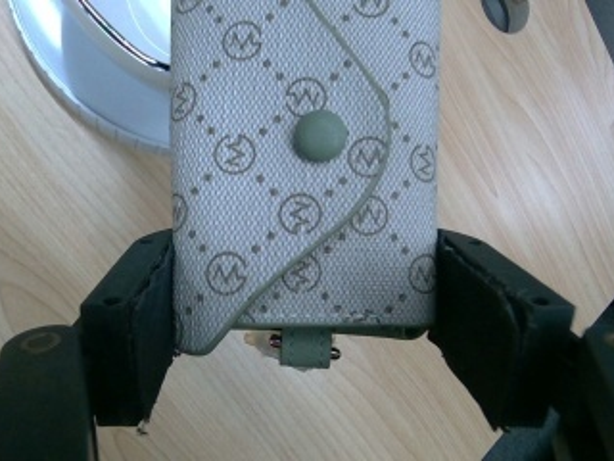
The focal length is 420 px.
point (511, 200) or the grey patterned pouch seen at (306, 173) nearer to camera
The grey patterned pouch seen at (306, 173)
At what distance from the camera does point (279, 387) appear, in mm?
Around 231 millimeters
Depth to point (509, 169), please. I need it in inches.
Around 12.4 inches
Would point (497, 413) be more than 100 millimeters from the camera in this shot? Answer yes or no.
No
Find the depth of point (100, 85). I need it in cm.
Around 18.8 centimeters
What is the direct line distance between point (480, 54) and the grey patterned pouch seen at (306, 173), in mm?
Around 281 millimeters
